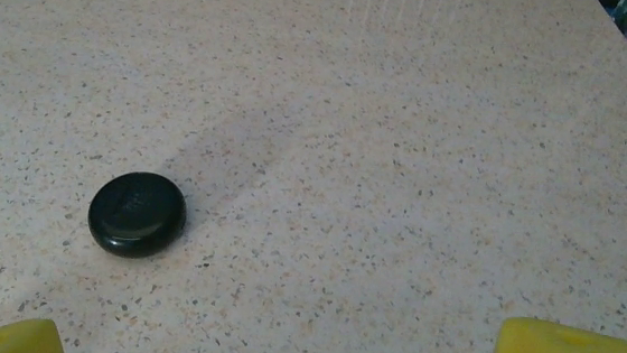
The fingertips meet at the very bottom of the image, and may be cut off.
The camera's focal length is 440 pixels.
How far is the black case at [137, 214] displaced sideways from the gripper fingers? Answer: 6.8 cm to the left.
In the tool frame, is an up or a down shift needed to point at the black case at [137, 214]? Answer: Down.
